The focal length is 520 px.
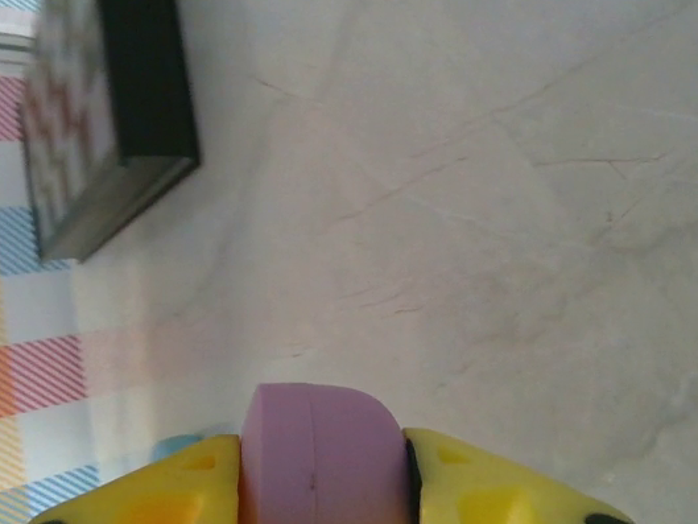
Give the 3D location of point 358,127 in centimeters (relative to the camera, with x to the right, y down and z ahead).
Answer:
(0.3, -4.5, 17.4)

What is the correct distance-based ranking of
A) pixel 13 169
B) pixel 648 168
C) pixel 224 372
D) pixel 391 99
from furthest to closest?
pixel 13 169, pixel 224 372, pixel 391 99, pixel 648 168

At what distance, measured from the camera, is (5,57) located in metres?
0.641

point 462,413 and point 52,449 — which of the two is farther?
point 52,449

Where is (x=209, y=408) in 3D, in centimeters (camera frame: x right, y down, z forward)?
(-8.4, 8.7, 30.3)

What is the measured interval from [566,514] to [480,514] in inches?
0.43

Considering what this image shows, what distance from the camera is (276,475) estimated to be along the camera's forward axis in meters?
0.066

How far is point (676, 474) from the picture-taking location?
10.9cm

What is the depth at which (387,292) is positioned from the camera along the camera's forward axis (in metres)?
0.171

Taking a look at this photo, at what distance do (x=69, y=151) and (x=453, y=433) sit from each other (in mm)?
324

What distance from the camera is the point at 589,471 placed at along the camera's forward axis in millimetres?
123

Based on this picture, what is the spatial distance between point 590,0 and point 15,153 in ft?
2.402

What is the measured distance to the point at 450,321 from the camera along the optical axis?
0.151m

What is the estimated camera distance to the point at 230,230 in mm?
257

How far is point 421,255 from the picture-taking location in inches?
6.21

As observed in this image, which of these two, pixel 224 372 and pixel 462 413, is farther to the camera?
pixel 224 372

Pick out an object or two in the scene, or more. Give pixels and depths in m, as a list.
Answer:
- purple case [323,477]: 0.067 m
